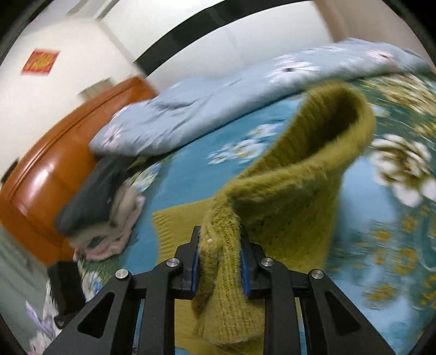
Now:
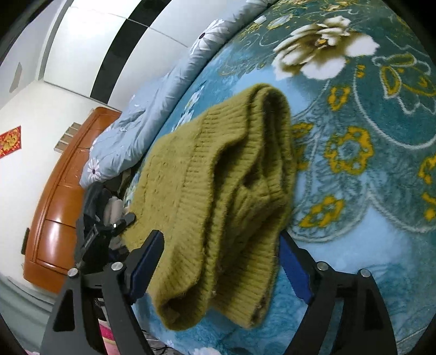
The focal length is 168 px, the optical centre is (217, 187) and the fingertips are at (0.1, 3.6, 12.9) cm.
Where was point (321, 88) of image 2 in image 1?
[401, 210]
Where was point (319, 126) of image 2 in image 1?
[395, 239]
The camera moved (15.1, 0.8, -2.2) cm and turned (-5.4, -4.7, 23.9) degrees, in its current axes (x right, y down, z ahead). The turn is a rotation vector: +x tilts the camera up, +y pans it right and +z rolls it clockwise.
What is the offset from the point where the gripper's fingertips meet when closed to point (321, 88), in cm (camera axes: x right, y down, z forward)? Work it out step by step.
Match in image 1: (401, 210)
Lens distortion: too large to triangulate
Estimated depth ≈ 11.0 cm
Right of the camera ≈ 9.5 cm
Down from the camera ≈ -9.0 cm
From the fingertips = (right, down, depth) - fingertips = (9.5, -9.0, 11.0) - (0.1, 3.6, 12.9) = (9.4, -12.6, -1.9) cm
If I closed now, would that point be between the fingertips? no
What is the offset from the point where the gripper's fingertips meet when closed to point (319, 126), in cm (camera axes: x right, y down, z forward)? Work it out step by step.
Match in image 1: (395, 239)
Lens distortion: too large to triangulate
Estimated depth ≈ 10.9 cm
Right of the camera ≈ 8.2 cm
Down from the camera ≈ -4.9 cm
From the fingertips = (right, down, depth) - fingertips = (8.2, -4.9, 10.9) - (0.1, 3.6, 12.9) = (8.1, -8.5, -2.0) cm
If I closed now, would that point be between the fingertips? no
